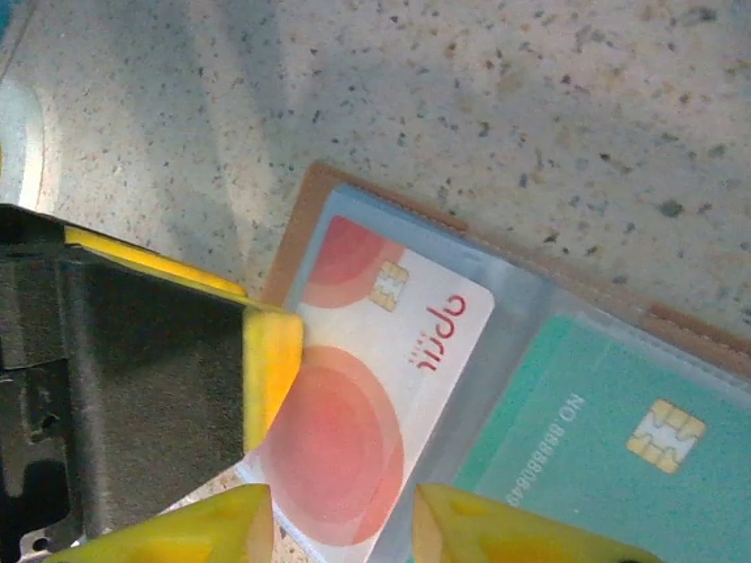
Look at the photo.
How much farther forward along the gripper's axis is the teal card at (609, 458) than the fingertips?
0.006 m

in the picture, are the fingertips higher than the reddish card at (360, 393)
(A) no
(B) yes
A

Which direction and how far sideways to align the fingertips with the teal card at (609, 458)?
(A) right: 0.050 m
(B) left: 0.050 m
A

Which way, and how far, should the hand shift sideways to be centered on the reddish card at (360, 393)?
right: 0.005 m

